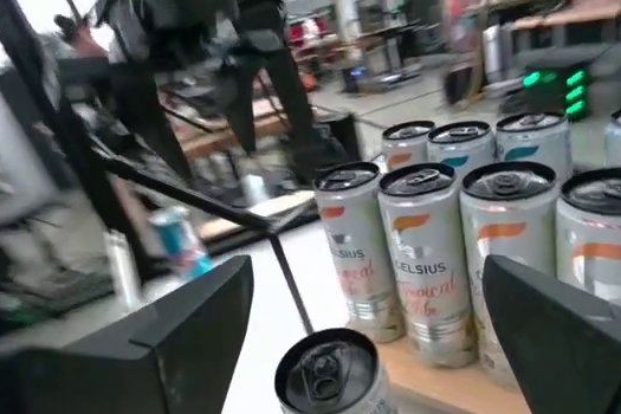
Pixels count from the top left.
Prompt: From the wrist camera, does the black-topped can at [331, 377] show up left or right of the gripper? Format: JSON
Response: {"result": "left"}

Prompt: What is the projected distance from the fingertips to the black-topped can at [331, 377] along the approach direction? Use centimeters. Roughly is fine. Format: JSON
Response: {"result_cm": 5}

